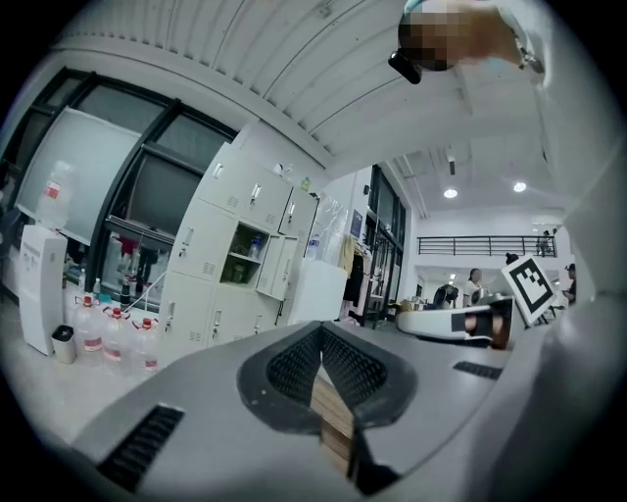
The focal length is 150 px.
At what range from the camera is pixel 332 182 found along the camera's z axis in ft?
7.045

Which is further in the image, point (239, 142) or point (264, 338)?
point (239, 142)

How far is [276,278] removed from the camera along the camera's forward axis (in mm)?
925

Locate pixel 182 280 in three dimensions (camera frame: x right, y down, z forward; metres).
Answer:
(-0.754, 0.174, 0.670)

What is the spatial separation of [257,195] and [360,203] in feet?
7.033

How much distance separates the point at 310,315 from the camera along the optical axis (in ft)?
3.748

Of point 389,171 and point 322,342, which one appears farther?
point 389,171

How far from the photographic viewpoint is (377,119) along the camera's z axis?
4.065 ft

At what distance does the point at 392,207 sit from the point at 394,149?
3979 mm

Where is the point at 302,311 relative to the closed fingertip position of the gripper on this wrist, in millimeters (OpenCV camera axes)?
(-106, 419, 985)

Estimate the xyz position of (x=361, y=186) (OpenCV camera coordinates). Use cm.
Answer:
(92.9, -125.9, 271.8)

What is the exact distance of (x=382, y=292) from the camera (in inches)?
160.14

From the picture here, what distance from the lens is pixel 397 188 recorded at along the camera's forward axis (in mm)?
4749

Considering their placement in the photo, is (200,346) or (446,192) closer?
(200,346)

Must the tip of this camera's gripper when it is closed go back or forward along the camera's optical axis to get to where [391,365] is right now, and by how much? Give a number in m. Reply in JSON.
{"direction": "back", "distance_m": 0.060}

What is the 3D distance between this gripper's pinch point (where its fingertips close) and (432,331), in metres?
0.114

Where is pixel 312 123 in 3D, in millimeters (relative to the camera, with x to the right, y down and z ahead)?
(-37, -1609, 1526)

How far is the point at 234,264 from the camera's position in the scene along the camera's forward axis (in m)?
1.056

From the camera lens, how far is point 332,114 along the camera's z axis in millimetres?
1348

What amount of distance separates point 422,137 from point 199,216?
2072mm

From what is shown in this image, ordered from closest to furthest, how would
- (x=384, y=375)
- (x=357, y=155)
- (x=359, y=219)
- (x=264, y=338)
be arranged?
(x=384, y=375)
(x=264, y=338)
(x=357, y=155)
(x=359, y=219)

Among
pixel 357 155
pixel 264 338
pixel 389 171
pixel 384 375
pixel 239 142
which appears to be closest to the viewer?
pixel 384 375

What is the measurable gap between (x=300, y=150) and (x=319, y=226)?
3.960 feet

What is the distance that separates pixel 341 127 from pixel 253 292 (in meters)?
2.036

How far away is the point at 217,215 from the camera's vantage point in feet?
2.648

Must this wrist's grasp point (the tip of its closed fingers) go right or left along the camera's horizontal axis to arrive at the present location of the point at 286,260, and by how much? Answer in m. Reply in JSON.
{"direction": "left", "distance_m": 0.190}

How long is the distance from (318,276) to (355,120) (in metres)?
1.787
